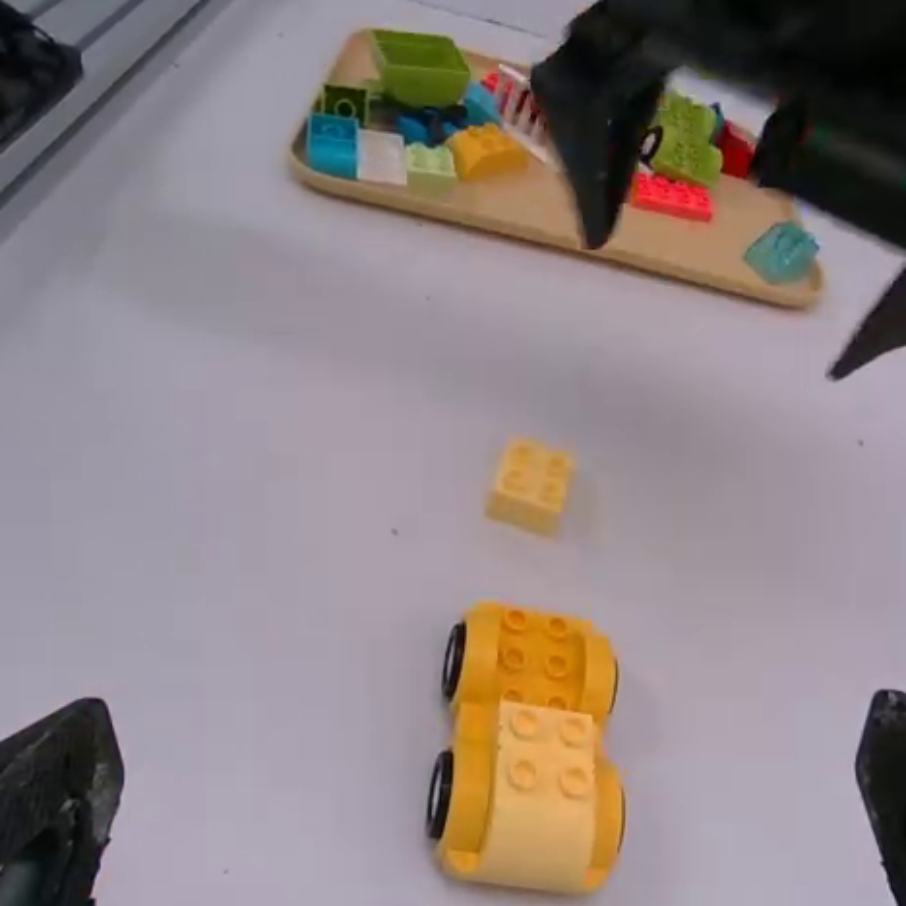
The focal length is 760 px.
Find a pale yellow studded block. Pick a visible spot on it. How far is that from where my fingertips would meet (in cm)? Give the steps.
Where the fingertips would meet: pixel (491, 738), depth ≈ 9.5 cm
Pale yellow studded block: pixel (543, 810), depth ≈ 22.3 cm
Ahead = object depth − fingertip depth = 22.3 − 9.5 = 12.8 cm
Right of the fingertips ≈ 1.6 cm
Down from the fingertips ≈ 6.9 cm
Distance = √(ahead² + right² + down²) = √(12.8² + 1.6² + 6.9²) = 14.6 cm
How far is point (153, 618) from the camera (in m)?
0.274
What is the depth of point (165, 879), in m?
0.223
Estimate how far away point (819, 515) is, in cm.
39.1
